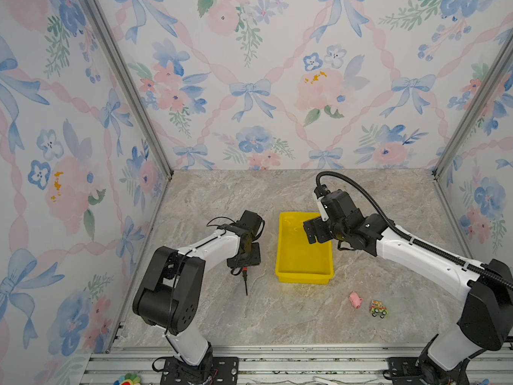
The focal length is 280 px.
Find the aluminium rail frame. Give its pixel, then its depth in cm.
(271, 379), 75.4 cm
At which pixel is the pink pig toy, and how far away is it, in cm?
(354, 298), 86.0 cm
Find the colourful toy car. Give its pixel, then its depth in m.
(376, 308), 0.840 m
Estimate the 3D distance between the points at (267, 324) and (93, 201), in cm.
60.3
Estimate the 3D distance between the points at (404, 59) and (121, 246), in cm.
109.8
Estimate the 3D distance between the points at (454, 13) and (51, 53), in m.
1.035
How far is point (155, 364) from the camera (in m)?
0.753
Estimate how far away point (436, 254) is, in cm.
50.6
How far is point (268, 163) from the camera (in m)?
1.229
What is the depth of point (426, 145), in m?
1.147
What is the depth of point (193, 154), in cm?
119.9
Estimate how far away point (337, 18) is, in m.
0.814
